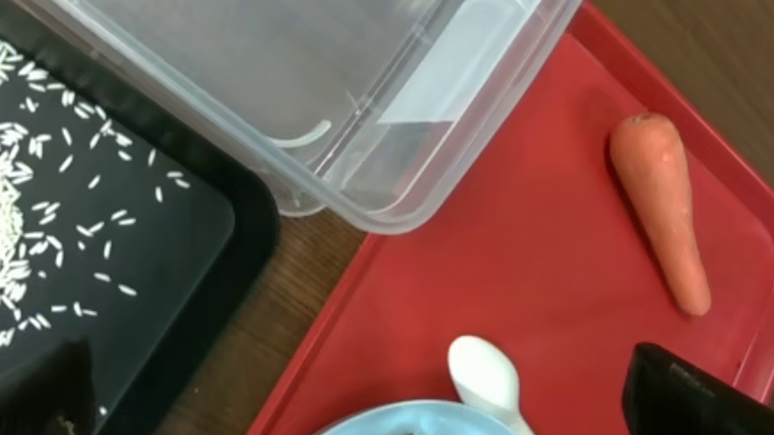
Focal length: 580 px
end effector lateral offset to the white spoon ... Right: 0.061 metres.
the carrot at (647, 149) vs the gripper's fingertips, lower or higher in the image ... Higher.
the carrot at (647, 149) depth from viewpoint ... 0.308 metres.
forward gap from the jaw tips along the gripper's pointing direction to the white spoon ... 0.148 metres.
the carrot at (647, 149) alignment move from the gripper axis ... Right: 0.153 metres, then down: 0.054 metres.
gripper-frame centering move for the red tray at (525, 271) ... Right: 0.089 metres, then down: 0.117 metres.
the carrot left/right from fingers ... Right: 0.153 metres.
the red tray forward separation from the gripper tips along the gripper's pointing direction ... 0.188 metres.
